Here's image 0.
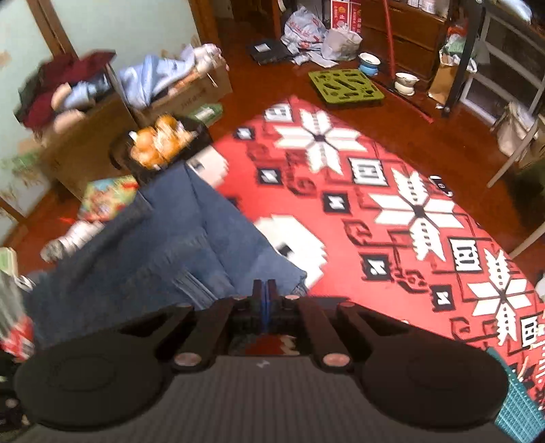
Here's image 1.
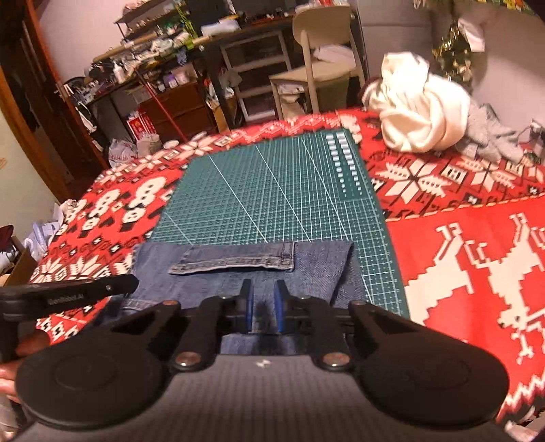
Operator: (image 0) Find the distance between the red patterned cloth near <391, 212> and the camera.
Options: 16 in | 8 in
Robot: 8 in
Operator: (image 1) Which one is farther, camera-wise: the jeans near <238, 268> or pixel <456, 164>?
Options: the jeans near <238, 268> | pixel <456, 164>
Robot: pixel <456, 164>
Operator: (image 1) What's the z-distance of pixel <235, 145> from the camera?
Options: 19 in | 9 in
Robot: 19 in
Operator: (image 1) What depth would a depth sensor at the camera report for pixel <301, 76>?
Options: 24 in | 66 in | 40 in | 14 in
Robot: 40 in
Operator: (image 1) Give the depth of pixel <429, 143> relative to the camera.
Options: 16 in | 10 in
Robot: 10 in
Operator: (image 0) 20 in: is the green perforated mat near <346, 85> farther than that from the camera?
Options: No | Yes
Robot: Yes
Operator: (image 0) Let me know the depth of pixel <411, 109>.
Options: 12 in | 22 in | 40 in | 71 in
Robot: 40 in
